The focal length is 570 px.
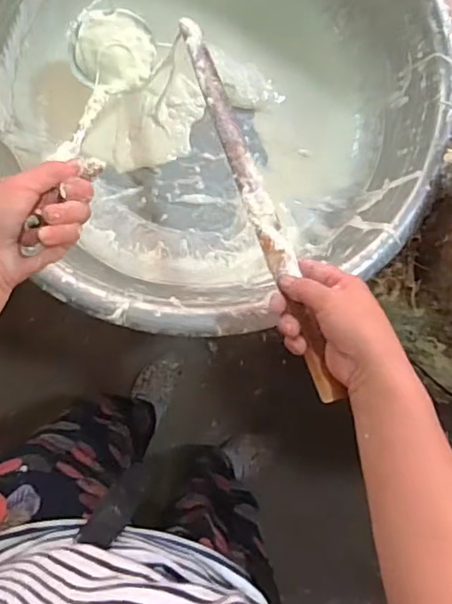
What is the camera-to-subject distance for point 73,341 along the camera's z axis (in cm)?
127.0

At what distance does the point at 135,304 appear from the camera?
591mm

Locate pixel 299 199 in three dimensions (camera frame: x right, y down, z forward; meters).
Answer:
(0.103, -0.148, 0.785)

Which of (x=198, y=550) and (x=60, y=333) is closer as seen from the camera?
(x=198, y=550)

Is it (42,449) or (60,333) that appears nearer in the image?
(42,449)

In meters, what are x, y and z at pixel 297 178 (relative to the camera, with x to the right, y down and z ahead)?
(0.102, -0.179, 0.789)

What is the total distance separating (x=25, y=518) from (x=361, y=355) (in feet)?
1.10

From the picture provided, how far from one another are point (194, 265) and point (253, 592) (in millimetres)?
387

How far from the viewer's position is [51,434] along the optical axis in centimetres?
73.1

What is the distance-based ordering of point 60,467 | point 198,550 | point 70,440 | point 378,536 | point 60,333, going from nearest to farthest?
point 378,536 → point 198,550 → point 60,467 → point 70,440 → point 60,333

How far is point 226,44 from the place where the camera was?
831 millimetres

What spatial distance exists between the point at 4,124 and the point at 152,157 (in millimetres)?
197

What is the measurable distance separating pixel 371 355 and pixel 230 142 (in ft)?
0.80

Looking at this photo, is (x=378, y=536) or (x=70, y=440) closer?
(x=378, y=536)

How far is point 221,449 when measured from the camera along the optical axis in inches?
49.13

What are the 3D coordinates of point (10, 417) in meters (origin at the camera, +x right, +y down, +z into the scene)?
(-0.468, 0.238, 1.277)

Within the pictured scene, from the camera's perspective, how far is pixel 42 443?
689mm

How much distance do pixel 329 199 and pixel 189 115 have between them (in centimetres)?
22.9

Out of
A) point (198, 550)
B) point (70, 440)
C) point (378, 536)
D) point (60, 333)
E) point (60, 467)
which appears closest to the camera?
point (378, 536)

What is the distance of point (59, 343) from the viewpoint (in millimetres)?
1269

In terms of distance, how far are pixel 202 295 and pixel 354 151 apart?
0.30 meters

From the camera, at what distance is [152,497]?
1.29m

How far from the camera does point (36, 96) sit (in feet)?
2.41
